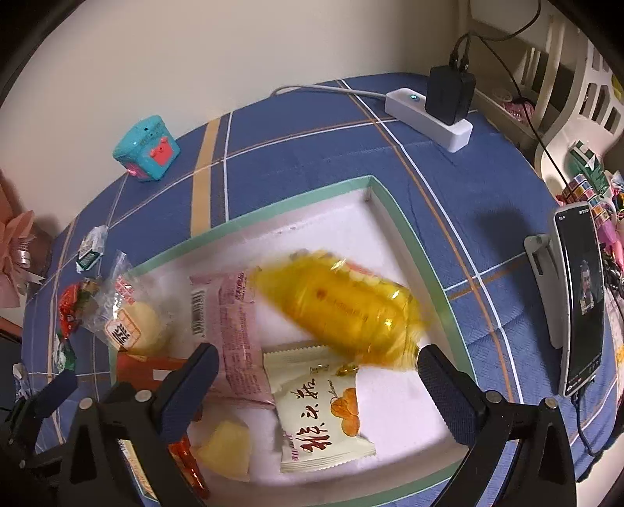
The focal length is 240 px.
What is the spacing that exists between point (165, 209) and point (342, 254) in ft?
0.754

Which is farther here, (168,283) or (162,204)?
(162,204)

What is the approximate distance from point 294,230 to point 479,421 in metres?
0.190

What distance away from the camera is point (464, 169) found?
209 mm

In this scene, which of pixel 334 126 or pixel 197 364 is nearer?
pixel 197 364

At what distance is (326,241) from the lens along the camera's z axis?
0.198 metres

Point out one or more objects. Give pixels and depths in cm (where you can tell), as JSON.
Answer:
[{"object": "power strip", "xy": [429, 113], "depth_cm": 21.1}, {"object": "pink packet", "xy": [230, 332], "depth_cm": 14.3}, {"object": "blurred yellow packet", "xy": [343, 307], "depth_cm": 12.6}, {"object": "stand", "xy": [546, 292]}, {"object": "white packet", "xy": [320, 409], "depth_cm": 13.1}]

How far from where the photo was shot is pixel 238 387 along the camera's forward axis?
13.3 cm

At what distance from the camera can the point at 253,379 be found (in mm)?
137

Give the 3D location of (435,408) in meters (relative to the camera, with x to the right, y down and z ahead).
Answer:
(0.084, 0.095, 0.136)

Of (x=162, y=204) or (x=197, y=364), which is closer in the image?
(x=197, y=364)

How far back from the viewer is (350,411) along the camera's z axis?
0.420 feet

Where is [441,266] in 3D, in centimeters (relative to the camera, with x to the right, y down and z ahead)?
(10.1, -0.6, 17.5)

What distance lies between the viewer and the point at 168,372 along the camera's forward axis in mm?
137

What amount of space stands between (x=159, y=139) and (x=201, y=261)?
0.229 m

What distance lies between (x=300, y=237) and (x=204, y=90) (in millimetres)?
331

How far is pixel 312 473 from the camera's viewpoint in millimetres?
131

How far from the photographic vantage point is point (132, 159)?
0.780ft
